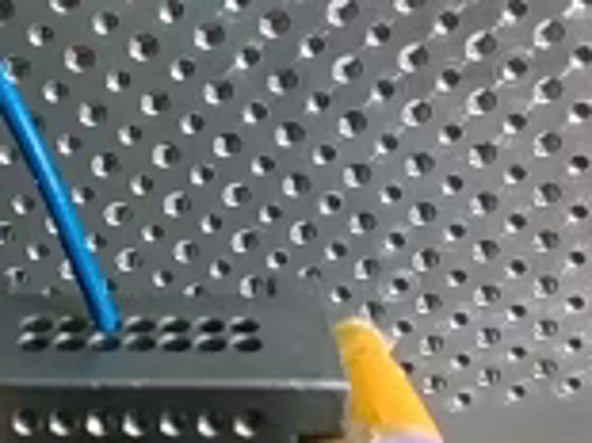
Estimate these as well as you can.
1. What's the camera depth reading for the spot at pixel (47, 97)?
~350 mm
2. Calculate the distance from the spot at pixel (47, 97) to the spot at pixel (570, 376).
~225 mm
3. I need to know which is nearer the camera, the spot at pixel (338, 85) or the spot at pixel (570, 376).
the spot at pixel (338, 85)
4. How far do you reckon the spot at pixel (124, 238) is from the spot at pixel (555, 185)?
~144 mm
